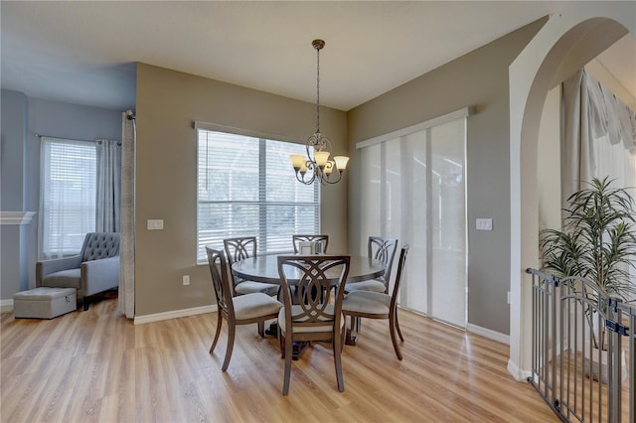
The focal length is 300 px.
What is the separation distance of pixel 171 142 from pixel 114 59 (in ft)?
3.36

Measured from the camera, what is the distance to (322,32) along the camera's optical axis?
9.18 ft

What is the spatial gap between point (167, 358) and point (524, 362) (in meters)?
2.79

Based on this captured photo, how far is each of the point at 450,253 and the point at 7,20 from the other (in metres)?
4.75

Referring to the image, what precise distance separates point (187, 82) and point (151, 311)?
9.02 ft

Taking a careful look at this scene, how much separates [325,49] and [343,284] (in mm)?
2425

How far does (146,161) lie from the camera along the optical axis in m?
3.43

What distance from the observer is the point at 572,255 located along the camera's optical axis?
2371 mm

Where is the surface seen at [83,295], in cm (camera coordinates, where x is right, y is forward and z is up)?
(-296, 378, -106)

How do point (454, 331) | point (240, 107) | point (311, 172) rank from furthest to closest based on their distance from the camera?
point (311, 172), point (240, 107), point (454, 331)

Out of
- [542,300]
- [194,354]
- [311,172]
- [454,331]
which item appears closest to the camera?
[542,300]

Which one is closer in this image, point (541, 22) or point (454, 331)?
point (541, 22)

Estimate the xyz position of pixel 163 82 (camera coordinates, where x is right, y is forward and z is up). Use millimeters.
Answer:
(-1821, 3523, 1517)

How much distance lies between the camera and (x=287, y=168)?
4457 mm

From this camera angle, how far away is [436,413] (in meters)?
1.82

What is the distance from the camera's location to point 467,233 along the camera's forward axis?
10.4ft

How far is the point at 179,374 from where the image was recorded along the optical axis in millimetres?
2254

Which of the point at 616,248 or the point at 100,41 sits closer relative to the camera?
the point at 616,248

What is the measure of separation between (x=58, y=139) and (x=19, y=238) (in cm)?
151

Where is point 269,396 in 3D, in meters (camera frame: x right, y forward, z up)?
(-0.32, 2.00, -1.24)

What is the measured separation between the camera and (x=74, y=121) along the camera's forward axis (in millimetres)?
4578

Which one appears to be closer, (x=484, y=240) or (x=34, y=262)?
(x=484, y=240)

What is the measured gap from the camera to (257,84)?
398 cm
